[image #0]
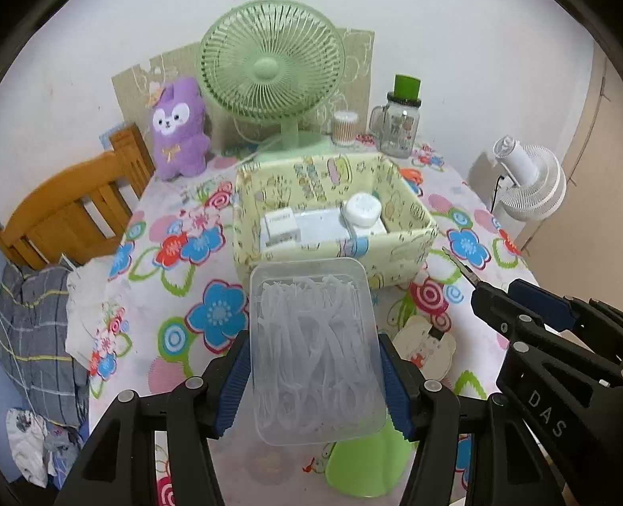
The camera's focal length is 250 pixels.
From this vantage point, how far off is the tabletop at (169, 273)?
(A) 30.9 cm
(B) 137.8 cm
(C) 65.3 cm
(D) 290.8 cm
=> A
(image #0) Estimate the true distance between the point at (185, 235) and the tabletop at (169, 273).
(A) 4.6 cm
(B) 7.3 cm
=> B
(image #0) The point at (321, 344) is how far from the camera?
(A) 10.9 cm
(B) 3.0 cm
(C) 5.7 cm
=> A
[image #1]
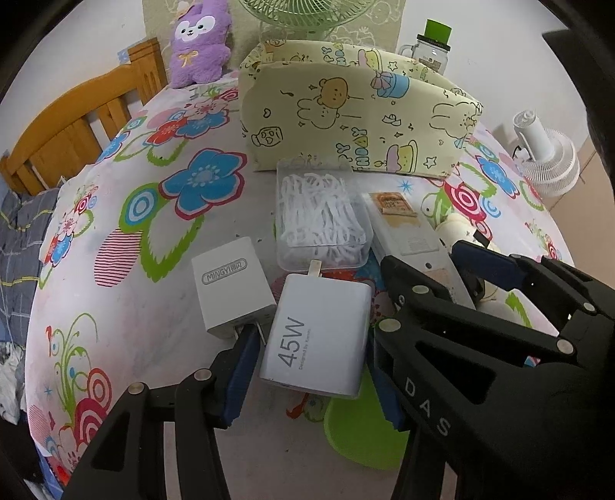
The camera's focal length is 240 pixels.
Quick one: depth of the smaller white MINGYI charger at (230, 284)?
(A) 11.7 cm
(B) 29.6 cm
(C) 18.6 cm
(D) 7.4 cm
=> A
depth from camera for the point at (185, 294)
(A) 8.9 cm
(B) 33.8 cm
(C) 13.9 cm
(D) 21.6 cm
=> C
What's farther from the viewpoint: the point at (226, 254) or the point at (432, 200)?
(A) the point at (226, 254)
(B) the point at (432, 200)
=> B
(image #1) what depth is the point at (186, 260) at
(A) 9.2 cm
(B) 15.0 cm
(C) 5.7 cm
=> B
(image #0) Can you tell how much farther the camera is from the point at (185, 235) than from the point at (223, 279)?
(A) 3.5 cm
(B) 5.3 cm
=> B
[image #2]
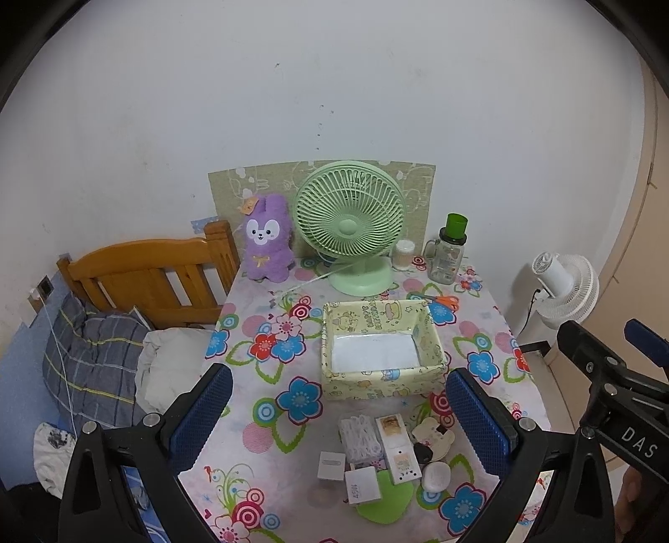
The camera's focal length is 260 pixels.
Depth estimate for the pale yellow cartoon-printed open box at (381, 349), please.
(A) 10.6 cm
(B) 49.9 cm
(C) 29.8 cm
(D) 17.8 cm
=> B
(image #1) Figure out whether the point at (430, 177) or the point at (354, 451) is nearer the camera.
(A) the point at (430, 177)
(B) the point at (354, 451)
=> B
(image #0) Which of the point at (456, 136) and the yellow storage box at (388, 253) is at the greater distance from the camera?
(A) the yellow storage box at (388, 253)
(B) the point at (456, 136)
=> B
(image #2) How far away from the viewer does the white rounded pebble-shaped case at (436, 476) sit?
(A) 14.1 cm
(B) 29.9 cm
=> B
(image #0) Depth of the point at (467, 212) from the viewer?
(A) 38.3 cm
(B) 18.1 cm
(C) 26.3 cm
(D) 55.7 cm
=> A
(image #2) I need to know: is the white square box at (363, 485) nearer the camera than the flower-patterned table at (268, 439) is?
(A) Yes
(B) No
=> A
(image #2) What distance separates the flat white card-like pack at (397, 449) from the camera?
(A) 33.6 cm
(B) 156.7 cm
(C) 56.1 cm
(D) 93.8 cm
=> A
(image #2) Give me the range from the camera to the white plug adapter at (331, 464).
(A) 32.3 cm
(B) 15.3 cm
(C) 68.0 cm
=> A
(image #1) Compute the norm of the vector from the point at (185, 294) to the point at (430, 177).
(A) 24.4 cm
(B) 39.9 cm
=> A
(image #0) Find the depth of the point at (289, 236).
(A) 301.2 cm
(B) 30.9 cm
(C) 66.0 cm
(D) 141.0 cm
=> B
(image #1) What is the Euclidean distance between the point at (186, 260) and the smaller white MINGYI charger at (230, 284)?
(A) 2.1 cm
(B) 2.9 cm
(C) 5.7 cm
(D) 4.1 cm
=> C
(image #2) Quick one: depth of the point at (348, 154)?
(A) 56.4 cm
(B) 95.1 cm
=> A
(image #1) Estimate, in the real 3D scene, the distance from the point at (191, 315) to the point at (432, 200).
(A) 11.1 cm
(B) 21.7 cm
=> B
